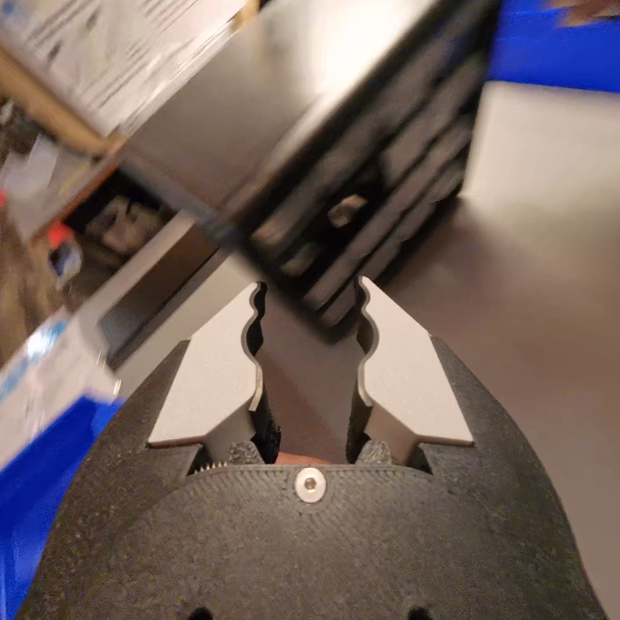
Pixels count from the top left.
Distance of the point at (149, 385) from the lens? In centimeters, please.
Looks like 7.6 cm.
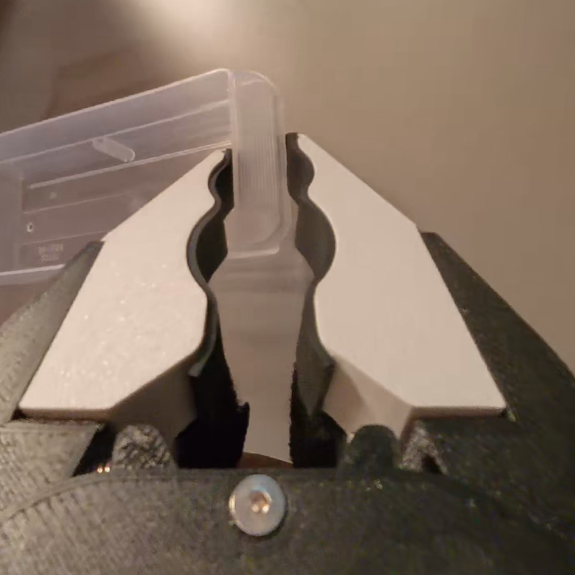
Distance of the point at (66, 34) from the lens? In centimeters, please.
Looks like 21.0 cm.
